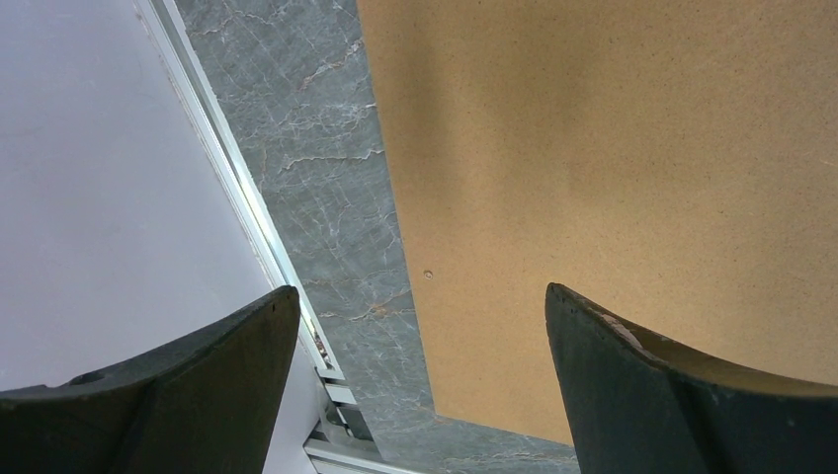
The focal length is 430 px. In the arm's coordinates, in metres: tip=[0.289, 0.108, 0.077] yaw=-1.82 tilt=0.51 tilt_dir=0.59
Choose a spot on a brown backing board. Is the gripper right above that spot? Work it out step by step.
Brown backing board: pixel (609, 128)
Spot straight below the gripper: (473, 212)
Offset right in the image ≈ 0.050 m
Offset up in the image ≈ 0.046 m
Image right, in the arm's axes = (cos(yaw), sin(yaw)) = (cos(-1.82), sin(-1.82)) = (-0.247, -0.969)
Image up, in the arm's axes = (-sin(yaw), cos(yaw)) = (0.969, -0.247)
Move = offset right × image right + offset up × image up = 0.050 × (-0.247, -0.969) + 0.046 × (0.969, -0.247) = (0.032, -0.060) m
New position = tip + move = (0.289, 0.108) + (0.032, -0.060) = (0.321, 0.048) m
Length of the move = √(0.032² + (-0.060)²) = 0.068 m
Lined up (within 0.02 m)? 0.068 ≥ 0.02, so no
